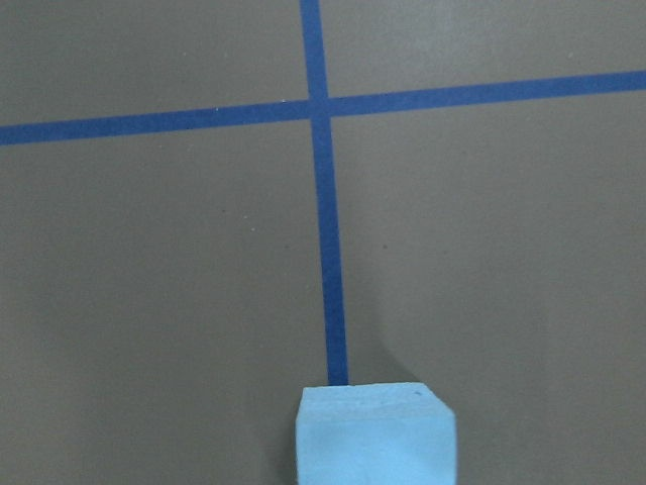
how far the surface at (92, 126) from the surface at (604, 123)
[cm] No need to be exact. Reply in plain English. distance from the surface at (92, 126) to the surface at (604, 123) is roughly 26 centimetres
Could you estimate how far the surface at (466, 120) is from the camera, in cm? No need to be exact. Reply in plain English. From where the picture was taken, the surface at (466, 120) is about 24 centimetres away.
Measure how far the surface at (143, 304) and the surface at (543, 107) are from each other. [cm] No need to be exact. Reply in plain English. Going straight from the surface at (143, 304) to the surface at (543, 107) covers 22 centimetres.
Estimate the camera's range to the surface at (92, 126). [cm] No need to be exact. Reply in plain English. The surface at (92, 126) lies at roughly 24 centimetres from the camera.
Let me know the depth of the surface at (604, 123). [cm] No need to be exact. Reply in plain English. From where the picture was taken, the surface at (604, 123) is about 24 centimetres away.
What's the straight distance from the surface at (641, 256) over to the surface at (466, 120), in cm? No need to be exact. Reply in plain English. The surface at (466, 120) lies at a distance from the surface at (641, 256) of about 11 centimetres.
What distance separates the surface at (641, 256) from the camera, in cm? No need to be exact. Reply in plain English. Judging by eye, the surface at (641, 256) is 23 centimetres from the camera.
